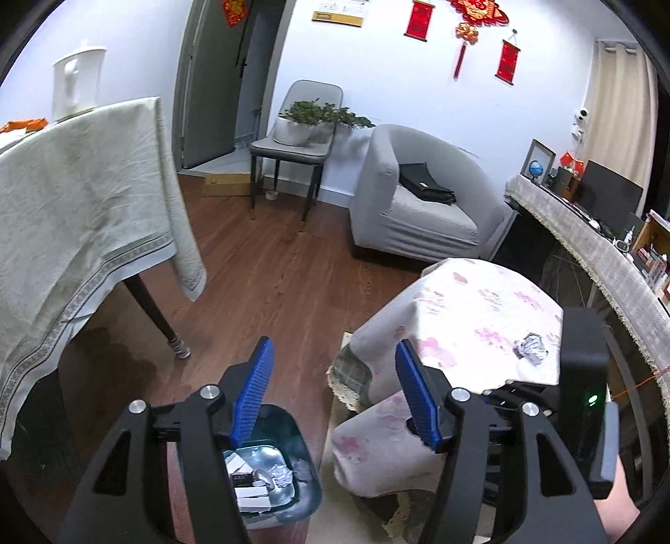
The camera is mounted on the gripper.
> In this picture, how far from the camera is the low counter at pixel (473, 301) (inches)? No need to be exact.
14 inches.
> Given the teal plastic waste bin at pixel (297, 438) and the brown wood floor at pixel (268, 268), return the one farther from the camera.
The brown wood floor.
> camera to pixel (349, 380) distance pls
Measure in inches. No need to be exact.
20 inches.
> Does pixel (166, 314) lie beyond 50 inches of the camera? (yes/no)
No.
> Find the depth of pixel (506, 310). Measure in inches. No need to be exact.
14 inches.
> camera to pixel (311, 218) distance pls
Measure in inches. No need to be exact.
60 inches.
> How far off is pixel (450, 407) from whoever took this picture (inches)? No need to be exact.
3 inches.
